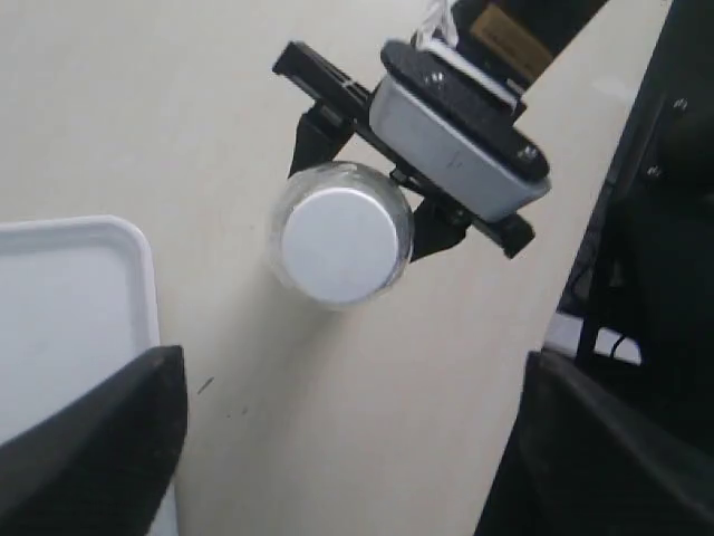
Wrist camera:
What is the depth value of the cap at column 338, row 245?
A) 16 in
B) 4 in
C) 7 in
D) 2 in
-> C
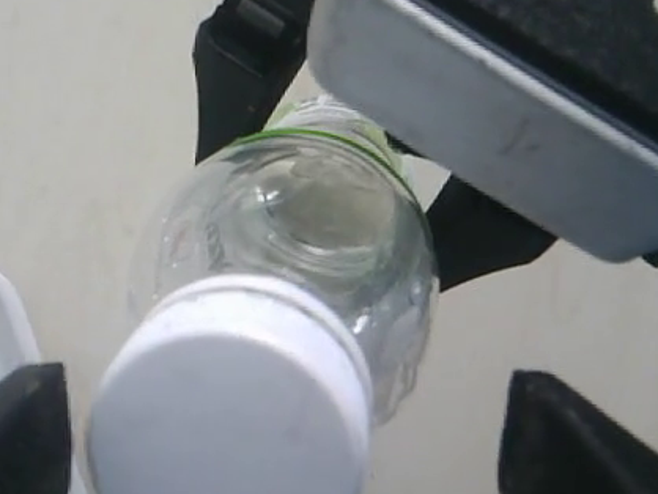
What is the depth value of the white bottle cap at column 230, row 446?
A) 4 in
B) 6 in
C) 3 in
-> A
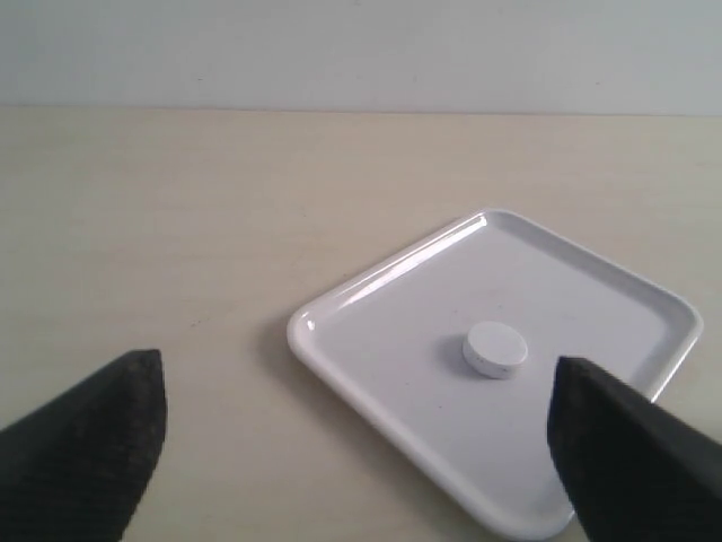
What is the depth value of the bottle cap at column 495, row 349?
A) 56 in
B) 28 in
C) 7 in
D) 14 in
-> D
